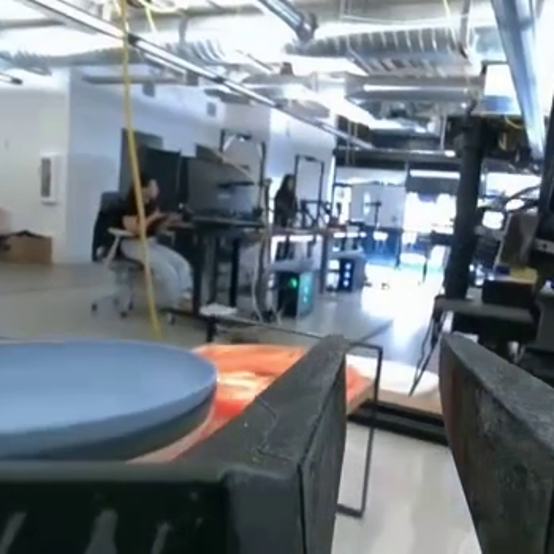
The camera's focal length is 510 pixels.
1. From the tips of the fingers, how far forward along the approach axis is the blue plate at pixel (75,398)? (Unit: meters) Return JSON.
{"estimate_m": 0.19}
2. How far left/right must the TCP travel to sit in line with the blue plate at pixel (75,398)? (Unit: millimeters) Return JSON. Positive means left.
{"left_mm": 188}
